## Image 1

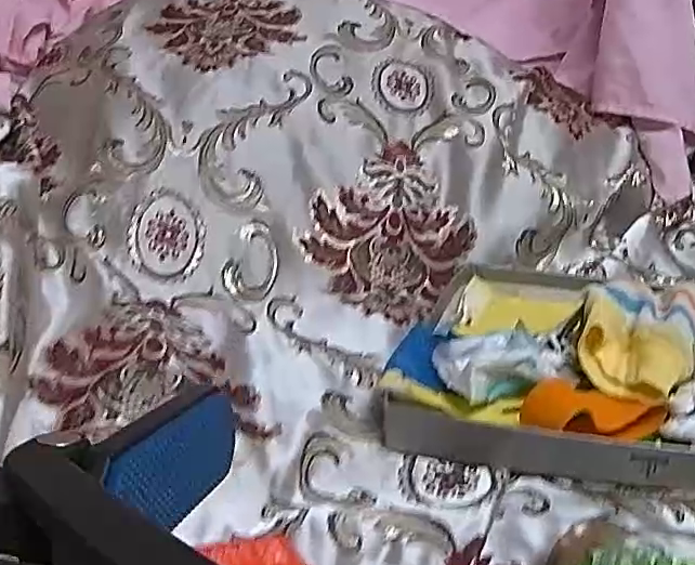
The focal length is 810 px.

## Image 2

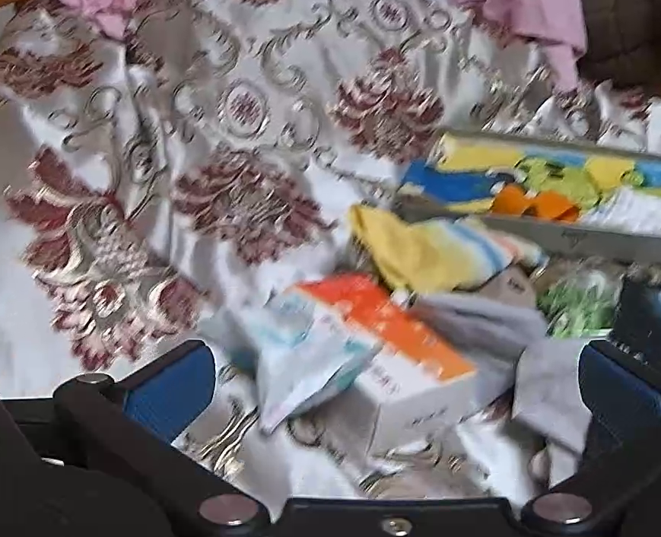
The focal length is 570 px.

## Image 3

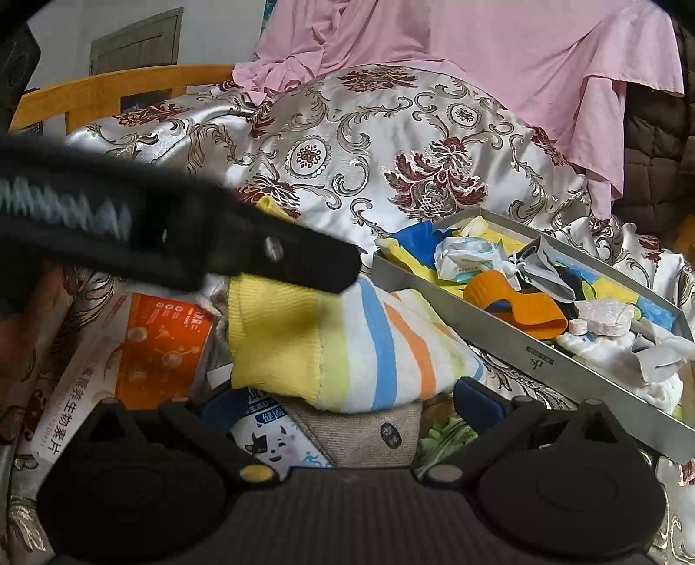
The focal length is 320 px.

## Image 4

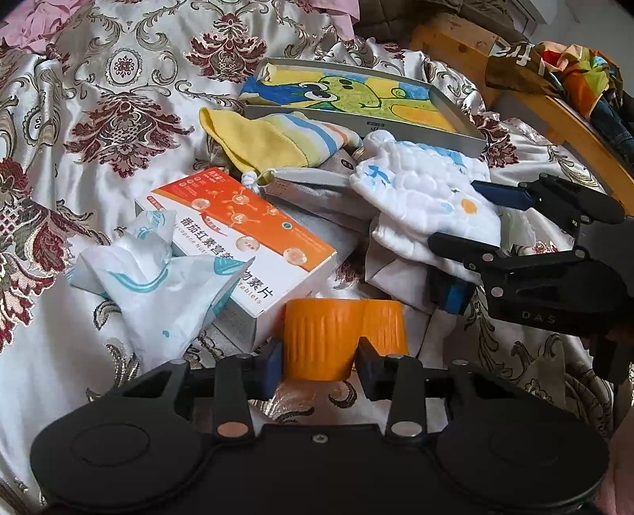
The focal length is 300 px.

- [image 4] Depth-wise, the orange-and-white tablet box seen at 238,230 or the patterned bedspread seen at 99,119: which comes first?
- The orange-and-white tablet box
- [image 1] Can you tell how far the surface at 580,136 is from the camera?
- 80.4 centimeters
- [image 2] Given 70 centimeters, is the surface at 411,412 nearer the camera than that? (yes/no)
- Yes
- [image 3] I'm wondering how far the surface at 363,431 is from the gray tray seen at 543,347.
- 14.9 centimeters
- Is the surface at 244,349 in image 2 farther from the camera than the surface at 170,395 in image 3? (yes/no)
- Yes
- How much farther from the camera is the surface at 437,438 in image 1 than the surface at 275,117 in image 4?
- 27.1 centimeters
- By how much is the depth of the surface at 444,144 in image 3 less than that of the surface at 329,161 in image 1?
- 26.9 centimeters
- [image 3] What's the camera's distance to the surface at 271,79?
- 63.2 centimeters
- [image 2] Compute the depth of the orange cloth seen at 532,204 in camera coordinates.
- 52.5 centimeters
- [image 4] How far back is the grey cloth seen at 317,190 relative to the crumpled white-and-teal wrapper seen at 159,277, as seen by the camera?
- 8.7 centimeters
